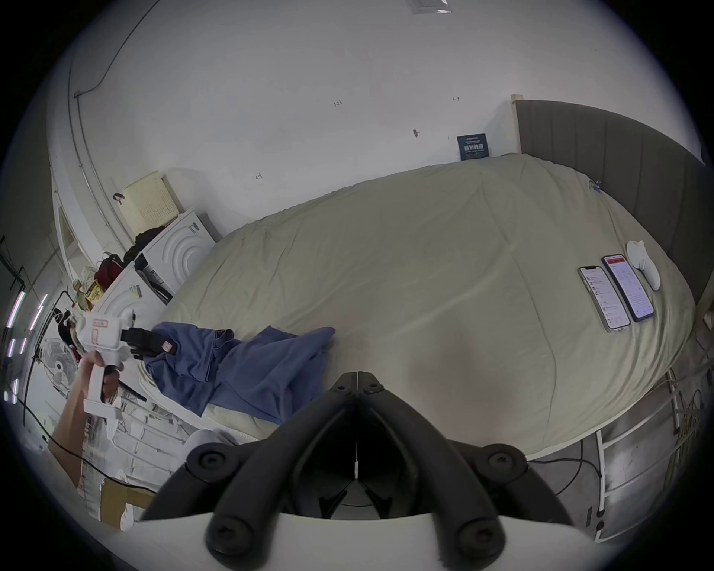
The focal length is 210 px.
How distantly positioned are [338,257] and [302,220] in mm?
429

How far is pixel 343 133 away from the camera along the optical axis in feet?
3.109

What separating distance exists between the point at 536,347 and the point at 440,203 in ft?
1.594

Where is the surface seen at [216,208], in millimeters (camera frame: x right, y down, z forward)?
(-1095, -601, 1336)

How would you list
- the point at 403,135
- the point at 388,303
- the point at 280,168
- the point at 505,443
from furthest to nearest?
1. the point at 280,168
2. the point at 403,135
3. the point at 388,303
4. the point at 505,443

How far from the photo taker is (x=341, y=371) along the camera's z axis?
307 mm

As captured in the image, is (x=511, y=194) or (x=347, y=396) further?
(x=511, y=194)

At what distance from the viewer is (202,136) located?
36.61 inches

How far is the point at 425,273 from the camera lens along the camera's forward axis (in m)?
0.389

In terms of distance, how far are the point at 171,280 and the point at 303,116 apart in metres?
1.261

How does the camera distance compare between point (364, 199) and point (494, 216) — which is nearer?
point (494, 216)

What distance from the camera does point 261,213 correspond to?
1340mm

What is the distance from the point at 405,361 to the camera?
0.930 ft

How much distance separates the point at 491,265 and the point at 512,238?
4.16 inches

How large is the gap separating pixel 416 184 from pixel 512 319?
67.2 cm

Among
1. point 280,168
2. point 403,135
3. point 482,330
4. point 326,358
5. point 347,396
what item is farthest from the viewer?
point 280,168

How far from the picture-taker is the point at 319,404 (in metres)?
0.077

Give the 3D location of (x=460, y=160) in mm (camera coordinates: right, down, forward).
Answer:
(576, -705, 954)

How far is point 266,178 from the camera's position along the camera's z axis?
3.821ft

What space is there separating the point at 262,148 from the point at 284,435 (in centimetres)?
142.2

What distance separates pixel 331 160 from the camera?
106.0 cm

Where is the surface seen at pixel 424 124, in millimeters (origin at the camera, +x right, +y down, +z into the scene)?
(355, -846, 859)

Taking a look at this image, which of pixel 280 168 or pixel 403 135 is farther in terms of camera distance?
pixel 280 168
